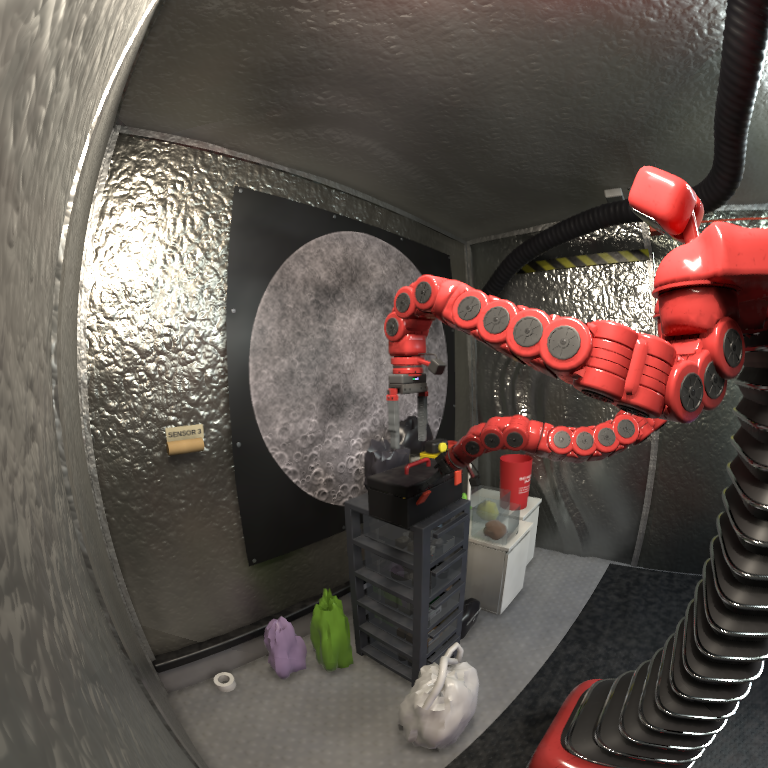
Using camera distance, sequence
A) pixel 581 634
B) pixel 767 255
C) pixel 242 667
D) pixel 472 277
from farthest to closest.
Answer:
1. pixel 472 277
2. pixel 581 634
3. pixel 242 667
4. pixel 767 255

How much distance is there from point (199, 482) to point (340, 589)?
919mm

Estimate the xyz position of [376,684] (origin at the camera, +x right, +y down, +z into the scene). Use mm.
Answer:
(-31, 1246, 1114)

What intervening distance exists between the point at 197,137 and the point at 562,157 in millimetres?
1521

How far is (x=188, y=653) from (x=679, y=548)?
263.8 cm

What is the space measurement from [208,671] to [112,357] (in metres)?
1.318

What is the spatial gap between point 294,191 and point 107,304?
3.055 feet

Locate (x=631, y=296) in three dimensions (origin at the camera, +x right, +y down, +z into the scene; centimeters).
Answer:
(147.4, -52.1, 173.0)

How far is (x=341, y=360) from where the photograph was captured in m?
1.585

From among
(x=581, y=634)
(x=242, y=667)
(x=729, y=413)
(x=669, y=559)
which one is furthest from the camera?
(x=669, y=559)

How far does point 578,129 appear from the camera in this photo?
0.991m

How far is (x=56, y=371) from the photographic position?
9.56 inches

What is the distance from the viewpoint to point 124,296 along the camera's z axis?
0.933 metres

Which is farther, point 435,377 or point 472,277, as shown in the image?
point 472,277

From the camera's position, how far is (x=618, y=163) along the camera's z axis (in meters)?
1.157

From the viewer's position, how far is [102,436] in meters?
0.889

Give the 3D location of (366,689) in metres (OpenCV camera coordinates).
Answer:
(-0.072, 1.249, 1.085)

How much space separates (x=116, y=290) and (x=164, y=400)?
1.341 ft

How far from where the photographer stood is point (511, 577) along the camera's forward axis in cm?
156.9

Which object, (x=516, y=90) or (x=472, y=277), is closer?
(x=516, y=90)

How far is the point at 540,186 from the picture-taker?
1.516 m

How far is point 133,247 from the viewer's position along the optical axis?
94.0 centimetres
